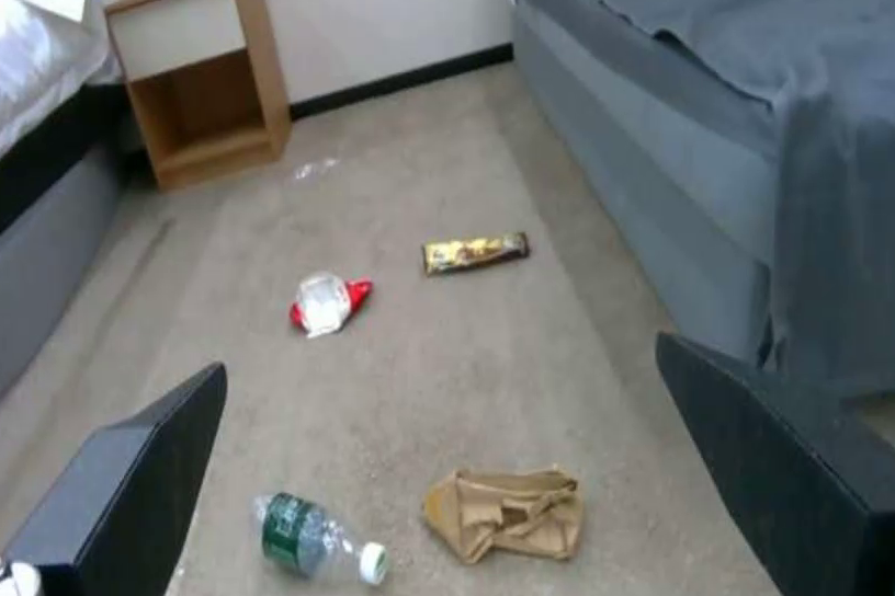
approx. length of the crumpled brown paper: 17.8cm
camera depth of the crumpled brown paper: 59.9cm
